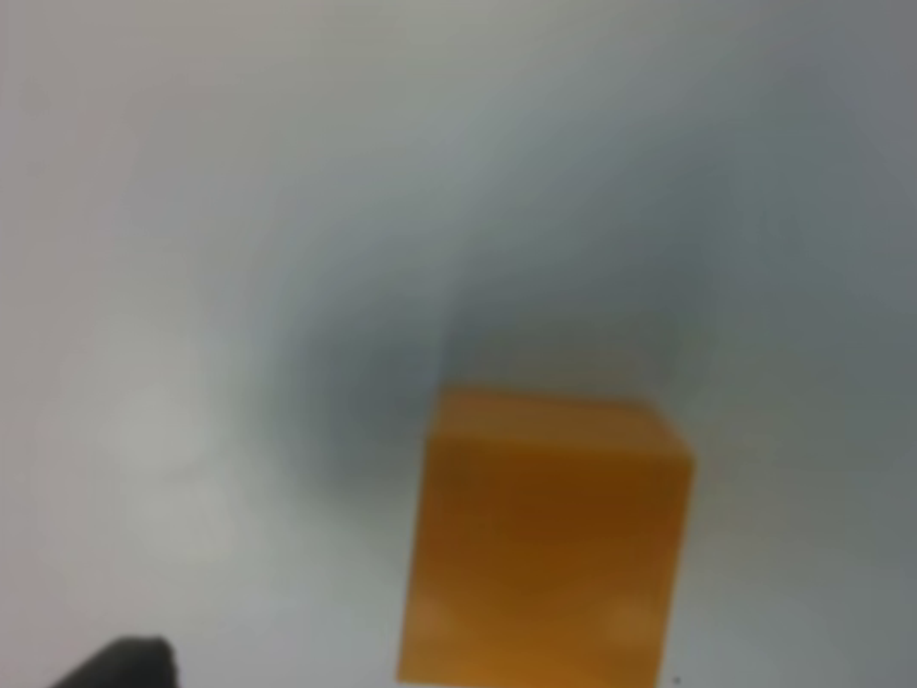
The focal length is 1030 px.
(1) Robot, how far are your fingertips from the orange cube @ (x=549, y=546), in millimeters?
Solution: 36 millimeters
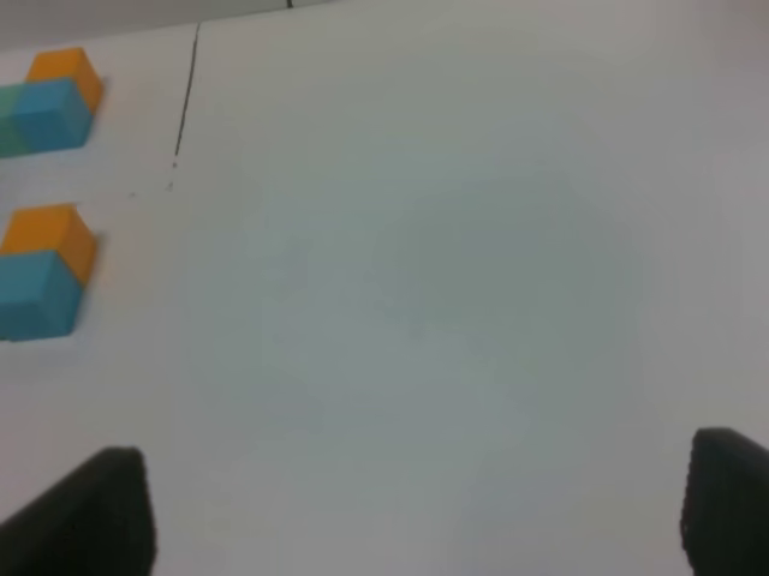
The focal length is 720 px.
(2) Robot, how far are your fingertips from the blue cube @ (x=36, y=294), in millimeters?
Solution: 344 millimeters
